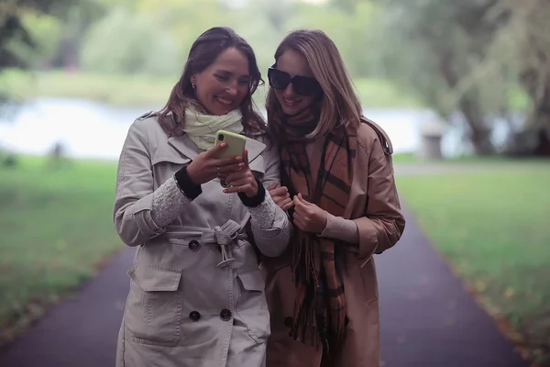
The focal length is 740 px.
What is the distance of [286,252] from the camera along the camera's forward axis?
2.62 meters

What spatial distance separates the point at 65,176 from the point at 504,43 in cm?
810

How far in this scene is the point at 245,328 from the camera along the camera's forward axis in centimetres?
236

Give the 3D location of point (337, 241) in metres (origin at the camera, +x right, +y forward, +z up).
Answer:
(0.22, 2.59, -0.20)

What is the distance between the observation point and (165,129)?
237 centimetres

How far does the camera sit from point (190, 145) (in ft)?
7.79

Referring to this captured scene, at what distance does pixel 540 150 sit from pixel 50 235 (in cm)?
974

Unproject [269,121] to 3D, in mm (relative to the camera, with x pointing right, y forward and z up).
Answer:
(-18, 2596, 216)

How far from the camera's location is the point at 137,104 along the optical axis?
36.9 feet

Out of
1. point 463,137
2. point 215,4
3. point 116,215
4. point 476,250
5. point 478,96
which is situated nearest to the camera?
point 116,215

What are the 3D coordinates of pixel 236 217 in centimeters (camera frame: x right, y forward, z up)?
(-12, 238, -11)

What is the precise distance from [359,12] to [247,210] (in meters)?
11.5

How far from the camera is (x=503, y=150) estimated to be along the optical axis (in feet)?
50.6

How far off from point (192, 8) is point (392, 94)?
4776mm

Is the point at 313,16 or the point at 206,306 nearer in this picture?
the point at 206,306

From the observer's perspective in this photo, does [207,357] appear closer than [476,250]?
Yes

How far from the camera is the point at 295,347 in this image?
265cm

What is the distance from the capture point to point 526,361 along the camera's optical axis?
5.15 metres

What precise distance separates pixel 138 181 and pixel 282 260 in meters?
0.63

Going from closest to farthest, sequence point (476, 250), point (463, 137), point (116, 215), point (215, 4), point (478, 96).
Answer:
point (116, 215)
point (476, 250)
point (215, 4)
point (478, 96)
point (463, 137)

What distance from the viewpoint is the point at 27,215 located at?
10.4 m

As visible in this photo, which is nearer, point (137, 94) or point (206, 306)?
point (206, 306)

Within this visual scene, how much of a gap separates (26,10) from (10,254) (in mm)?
3093
